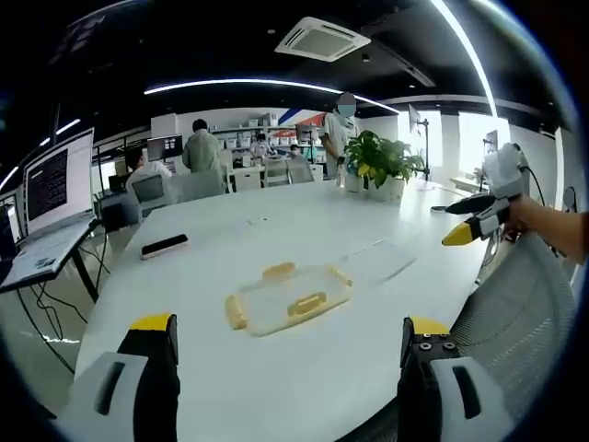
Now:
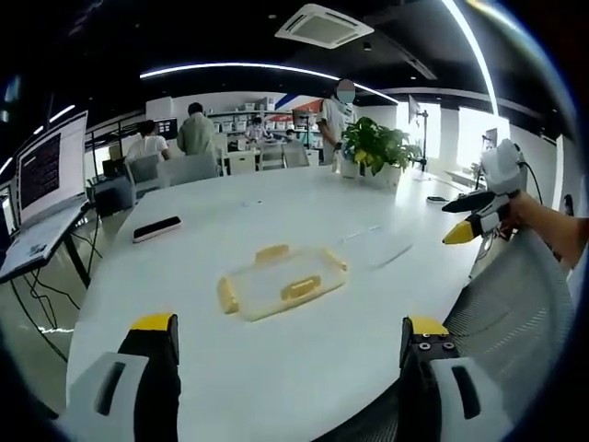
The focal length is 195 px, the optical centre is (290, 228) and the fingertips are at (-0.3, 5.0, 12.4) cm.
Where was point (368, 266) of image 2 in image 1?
[373, 280]
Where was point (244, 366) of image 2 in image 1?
[251, 379]
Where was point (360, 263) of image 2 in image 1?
[365, 278]
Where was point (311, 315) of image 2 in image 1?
[317, 331]
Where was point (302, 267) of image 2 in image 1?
[308, 284]
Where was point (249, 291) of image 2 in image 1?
[257, 308]
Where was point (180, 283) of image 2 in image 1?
[188, 299]
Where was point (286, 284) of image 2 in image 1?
[293, 300]
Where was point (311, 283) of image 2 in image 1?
[317, 299]
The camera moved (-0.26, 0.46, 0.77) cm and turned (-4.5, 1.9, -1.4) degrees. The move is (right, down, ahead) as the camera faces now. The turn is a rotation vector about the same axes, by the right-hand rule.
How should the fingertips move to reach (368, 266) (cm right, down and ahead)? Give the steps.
Same point in image 1: (373, 280)
Lens distortion: small
Corrected for the turn = (373, 280) rotated by (4.5, -1.9, 1.4) degrees = (363, 265)
Disparity in x = 363 - 368 = -5 px, too small to triangulate
Depth by eye ≈ 32.6 cm
Right of the camera ≈ 14.0 cm
Down from the camera ≈ 6.9 cm
Offset = (right, down, depth) - fingertips = (14.0, 6.9, 32.6) - (-0.3, 5.0, 12.4) = (14.3, 1.9, 20.2) cm
Between the fingers? no
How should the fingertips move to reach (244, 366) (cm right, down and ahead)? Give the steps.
Same point in image 1: (251, 379)
Lens distortion: too large to triangulate
Depth by eye ≈ 16.7 cm
Right of the camera ≈ -5.0 cm
Down from the camera ≈ 14.8 cm
Offset = (right, down, depth) - fingertips = (-5.0, 14.8, 16.7) - (-0.3, 5.0, 12.4) = (-4.7, 9.8, 4.3) cm
Between the fingers? no
